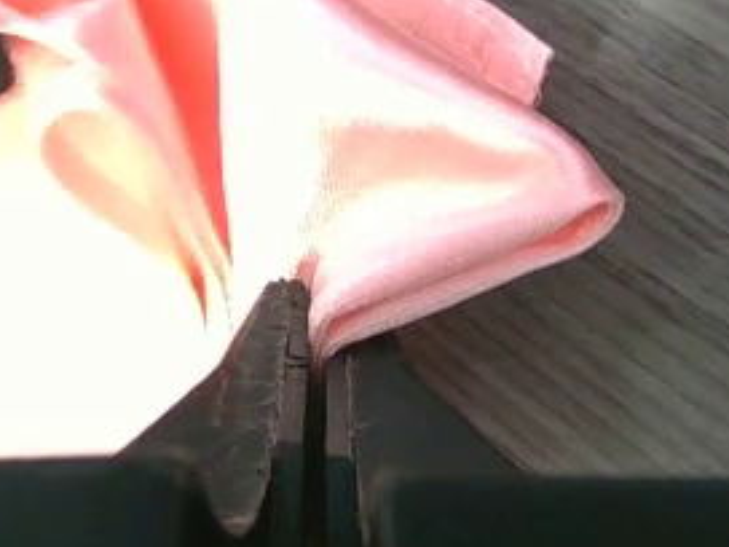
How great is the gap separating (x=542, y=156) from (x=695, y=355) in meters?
0.039

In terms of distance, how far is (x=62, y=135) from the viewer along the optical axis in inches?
6.52

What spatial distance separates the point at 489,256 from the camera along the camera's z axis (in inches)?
4.88

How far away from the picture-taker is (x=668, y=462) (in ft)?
0.481

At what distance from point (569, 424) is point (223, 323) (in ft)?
0.181

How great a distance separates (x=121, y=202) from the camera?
167mm

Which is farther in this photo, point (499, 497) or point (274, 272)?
point (274, 272)

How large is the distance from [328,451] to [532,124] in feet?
0.163

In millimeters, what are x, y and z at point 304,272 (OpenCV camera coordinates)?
(-8, 0, 141)

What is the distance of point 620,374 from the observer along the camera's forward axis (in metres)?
0.147

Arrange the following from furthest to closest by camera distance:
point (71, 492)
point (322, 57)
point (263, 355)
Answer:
point (322, 57) → point (263, 355) → point (71, 492)

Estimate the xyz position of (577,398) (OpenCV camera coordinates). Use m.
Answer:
(0.030, 0.017, 0.151)

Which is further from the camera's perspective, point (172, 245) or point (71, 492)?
point (172, 245)

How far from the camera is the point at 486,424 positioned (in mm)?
161

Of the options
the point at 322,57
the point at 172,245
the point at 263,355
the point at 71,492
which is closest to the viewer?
the point at 71,492

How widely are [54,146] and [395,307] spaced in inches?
2.79

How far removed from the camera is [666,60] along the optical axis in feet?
0.439

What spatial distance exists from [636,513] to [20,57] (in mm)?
149

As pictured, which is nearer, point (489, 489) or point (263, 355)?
point (489, 489)

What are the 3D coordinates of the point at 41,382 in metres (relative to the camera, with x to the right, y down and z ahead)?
(-0.059, 0.020, 0.193)

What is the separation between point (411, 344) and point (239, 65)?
0.050m

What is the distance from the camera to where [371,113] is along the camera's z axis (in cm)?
13.3

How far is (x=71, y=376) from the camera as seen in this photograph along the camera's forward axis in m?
0.190
